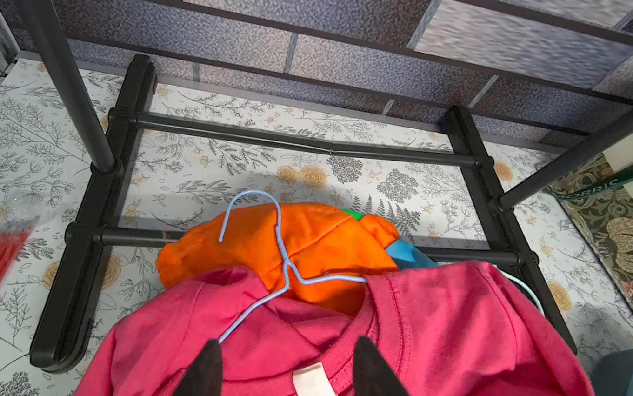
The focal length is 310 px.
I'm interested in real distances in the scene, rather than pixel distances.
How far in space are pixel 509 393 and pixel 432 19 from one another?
1.435 feet

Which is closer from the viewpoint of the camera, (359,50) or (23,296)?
(23,296)

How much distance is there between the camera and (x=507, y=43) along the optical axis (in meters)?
0.514

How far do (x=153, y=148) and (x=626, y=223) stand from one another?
2.325 ft

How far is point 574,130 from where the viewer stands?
695mm

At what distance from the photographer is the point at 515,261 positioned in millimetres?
470

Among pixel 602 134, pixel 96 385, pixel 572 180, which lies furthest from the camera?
pixel 572 180

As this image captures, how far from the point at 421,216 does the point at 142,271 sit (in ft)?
1.282

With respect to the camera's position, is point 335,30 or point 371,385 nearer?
point 371,385

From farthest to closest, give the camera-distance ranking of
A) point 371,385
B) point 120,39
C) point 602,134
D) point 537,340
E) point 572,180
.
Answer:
point 572,180 → point 120,39 → point 602,134 → point 537,340 → point 371,385

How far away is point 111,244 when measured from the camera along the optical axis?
1.051 ft

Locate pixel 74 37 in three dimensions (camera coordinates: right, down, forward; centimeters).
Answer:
(-37.8, -23.4, 43.5)

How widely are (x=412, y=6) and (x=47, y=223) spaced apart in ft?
1.781

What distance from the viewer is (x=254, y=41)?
467 millimetres

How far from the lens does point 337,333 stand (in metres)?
0.253

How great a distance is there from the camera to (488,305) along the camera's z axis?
290mm

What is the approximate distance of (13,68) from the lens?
1.321 feet

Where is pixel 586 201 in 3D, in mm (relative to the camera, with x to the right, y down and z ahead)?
(441, 1, 571)

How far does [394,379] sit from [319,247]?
0.705 ft

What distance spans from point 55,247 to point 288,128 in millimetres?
343

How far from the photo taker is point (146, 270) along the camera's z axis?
34.5 cm

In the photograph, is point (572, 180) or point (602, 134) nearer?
point (602, 134)

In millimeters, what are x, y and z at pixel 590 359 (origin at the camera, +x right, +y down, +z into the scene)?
(355, 196, 470)
